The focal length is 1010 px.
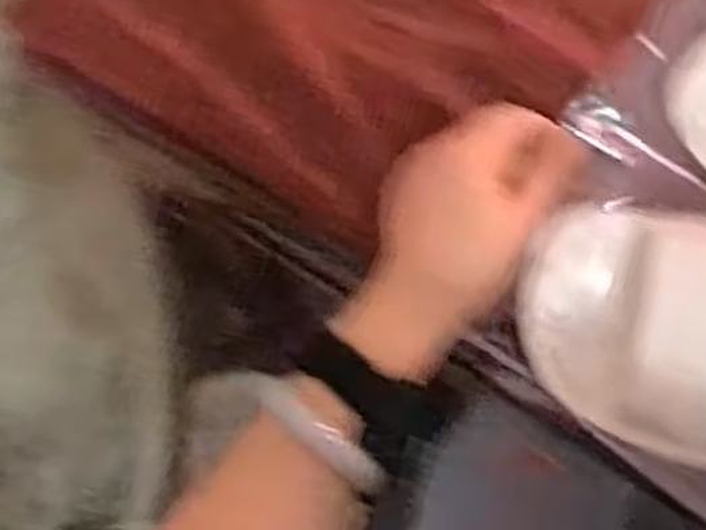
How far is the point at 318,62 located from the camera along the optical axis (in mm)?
551

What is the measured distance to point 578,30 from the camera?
1.824 feet

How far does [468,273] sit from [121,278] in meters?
0.42

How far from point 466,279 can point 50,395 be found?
47.0cm

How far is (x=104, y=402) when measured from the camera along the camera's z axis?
0.84 meters

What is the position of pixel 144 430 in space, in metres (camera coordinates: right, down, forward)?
(-0.161, 0.129, 0.839)

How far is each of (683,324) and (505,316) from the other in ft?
0.28

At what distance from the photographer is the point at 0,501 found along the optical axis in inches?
33.17

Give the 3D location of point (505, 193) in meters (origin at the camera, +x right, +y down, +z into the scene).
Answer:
(0.074, -0.034, 0.479)

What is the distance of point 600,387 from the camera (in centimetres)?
47.5

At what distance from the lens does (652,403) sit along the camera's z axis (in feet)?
1.53

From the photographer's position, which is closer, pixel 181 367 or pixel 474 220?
pixel 474 220

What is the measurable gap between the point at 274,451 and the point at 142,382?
0.40m

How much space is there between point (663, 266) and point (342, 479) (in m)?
0.18

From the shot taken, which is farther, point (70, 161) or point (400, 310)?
point (70, 161)

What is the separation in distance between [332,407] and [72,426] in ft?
1.42

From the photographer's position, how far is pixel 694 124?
516 mm

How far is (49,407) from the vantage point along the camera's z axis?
0.84 meters

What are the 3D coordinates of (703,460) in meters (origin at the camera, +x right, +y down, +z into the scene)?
(0.161, 0.089, 0.455)

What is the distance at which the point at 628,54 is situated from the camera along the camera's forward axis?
541 mm
